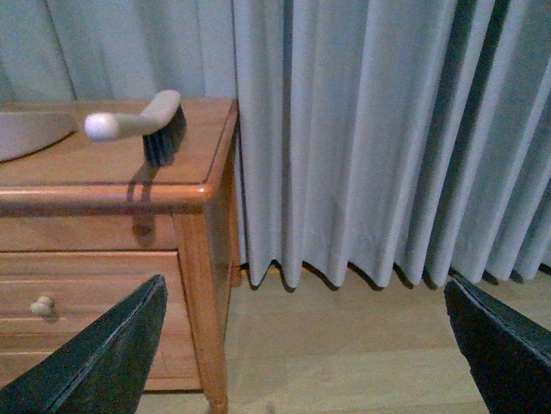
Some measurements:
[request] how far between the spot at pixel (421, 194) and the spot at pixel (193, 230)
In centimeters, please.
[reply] roughly 60.7 cm
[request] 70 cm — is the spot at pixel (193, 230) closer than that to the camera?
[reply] yes
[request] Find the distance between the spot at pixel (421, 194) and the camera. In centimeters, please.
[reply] roughly 81.5 cm
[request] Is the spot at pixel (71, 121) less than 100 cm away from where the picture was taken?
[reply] yes
